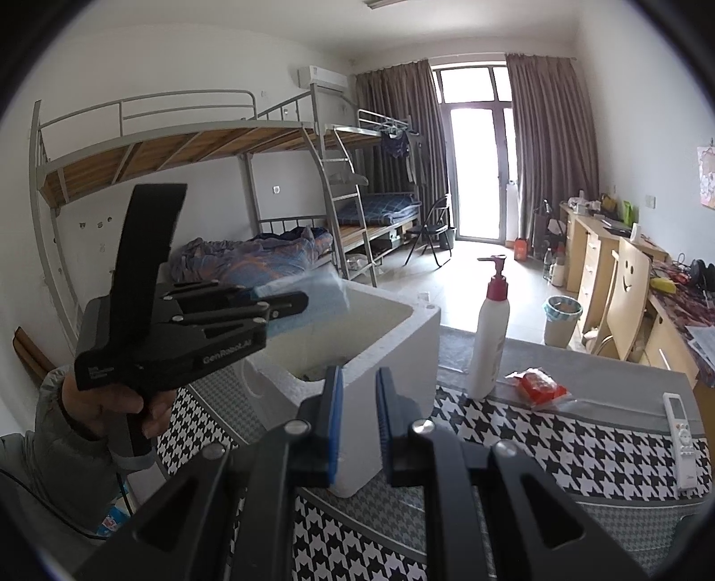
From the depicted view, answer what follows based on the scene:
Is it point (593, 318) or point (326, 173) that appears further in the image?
point (326, 173)

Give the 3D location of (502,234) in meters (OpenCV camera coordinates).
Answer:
(2.021, -0.975, 3.375)

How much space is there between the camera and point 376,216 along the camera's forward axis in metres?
3.139

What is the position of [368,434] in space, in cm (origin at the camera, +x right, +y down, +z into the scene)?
(1.0, 11.6, 22.5)

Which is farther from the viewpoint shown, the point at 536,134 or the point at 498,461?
the point at 536,134

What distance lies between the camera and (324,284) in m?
0.242

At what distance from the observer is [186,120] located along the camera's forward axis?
171.8cm

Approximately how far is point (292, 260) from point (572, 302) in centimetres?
182.2

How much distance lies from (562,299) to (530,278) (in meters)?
1.090

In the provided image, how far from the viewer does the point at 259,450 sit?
0.068m

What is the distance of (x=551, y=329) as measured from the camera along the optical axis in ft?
4.609

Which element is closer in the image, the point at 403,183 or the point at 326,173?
the point at 326,173

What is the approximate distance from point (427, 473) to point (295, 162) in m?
3.390

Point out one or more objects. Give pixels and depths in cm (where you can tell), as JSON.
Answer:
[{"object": "remote control", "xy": [682, 429]}, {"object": "foam box", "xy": [402, 322]}, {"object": "red soft packet", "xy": [541, 387], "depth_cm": 30.7}, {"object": "houndstooth cloth", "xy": [536, 447], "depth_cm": 25.0}, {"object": "white pump bottle", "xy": [489, 340], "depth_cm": 30.1}]

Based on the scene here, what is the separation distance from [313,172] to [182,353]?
11.555 ft

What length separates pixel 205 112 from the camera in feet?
6.049

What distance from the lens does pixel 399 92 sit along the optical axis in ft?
9.911

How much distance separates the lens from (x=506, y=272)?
2612 millimetres
